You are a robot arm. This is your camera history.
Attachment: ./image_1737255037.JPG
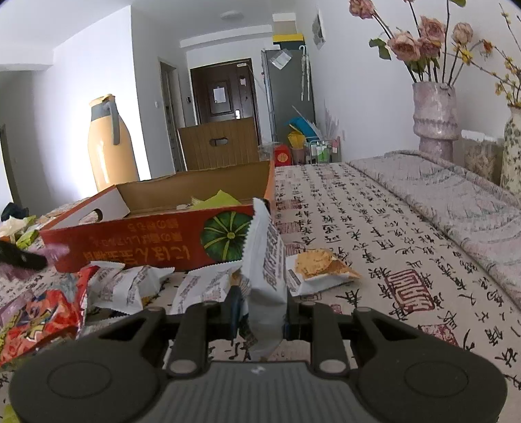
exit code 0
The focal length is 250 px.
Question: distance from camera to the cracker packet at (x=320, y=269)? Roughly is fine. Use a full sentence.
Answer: The cracker packet at (x=320, y=269) has a depth from the camera of 0.2 m.

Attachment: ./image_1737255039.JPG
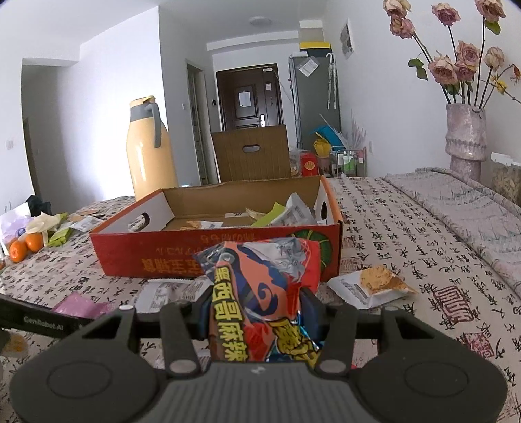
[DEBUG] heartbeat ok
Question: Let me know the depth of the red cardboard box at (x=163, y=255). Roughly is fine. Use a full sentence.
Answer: The distance from the camera to the red cardboard box at (x=163, y=255) is 0.3 m.

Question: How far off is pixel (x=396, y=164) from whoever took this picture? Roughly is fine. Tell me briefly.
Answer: The depth of pixel (x=396, y=164) is 1.3 m.

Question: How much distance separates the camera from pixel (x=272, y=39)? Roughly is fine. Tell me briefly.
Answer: Measured from the camera, pixel (x=272, y=39) is 3.8 m away.

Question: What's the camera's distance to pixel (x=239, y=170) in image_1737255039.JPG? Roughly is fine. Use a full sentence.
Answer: In camera coordinates, pixel (x=239, y=170) in image_1737255039.JPG has a depth of 1.3 m.

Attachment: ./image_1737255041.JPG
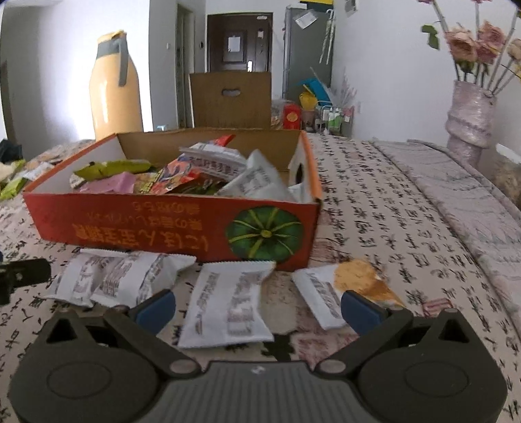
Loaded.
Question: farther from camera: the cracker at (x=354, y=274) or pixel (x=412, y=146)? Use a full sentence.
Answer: Comparing how far the cracker at (x=354, y=274) and pixel (x=412, y=146) are from the camera, the farther is pixel (x=412, y=146).

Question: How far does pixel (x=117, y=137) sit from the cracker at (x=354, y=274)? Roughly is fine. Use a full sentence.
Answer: In the real scene, the cracker at (x=354, y=274) and pixel (x=117, y=137) are separated by 0.4 m, point to point.

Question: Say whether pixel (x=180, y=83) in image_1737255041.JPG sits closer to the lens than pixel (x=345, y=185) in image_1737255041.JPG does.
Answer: No.

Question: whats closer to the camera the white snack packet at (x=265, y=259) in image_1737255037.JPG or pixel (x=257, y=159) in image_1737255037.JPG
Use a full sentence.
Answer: Between the white snack packet at (x=265, y=259) in image_1737255037.JPG and pixel (x=257, y=159) in image_1737255037.JPG, the one more in the foreground is the white snack packet at (x=265, y=259) in image_1737255037.JPG.

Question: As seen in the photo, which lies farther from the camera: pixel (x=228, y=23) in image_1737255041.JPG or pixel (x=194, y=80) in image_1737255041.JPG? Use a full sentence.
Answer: Between pixel (x=228, y=23) in image_1737255041.JPG and pixel (x=194, y=80) in image_1737255041.JPG, the greater distance from the camera belongs to pixel (x=228, y=23) in image_1737255041.JPG.

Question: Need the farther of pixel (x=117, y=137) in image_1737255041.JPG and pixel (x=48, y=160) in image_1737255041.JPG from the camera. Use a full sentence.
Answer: Of pixel (x=117, y=137) in image_1737255041.JPG and pixel (x=48, y=160) in image_1737255041.JPG, the one farther from the camera is pixel (x=48, y=160) in image_1737255041.JPG.

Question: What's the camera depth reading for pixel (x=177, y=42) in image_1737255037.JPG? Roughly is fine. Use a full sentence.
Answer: The distance between the lens and pixel (x=177, y=42) in image_1737255037.JPG is 3.7 m.

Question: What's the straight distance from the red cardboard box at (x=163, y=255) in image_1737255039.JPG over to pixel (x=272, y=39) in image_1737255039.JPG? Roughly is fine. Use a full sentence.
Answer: Measured point to point, the red cardboard box at (x=163, y=255) in image_1737255039.JPG and pixel (x=272, y=39) in image_1737255039.JPG are 4.7 m apart.

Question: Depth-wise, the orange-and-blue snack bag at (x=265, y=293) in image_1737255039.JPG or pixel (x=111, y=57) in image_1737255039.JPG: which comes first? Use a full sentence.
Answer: Of the orange-and-blue snack bag at (x=265, y=293) in image_1737255039.JPG and pixel (x=111, y=57) in image_1737255039.JPG, the shallower in depth is the orange-and-blue snack bag at (x=265, y=293) in image_1737255039.JPG.

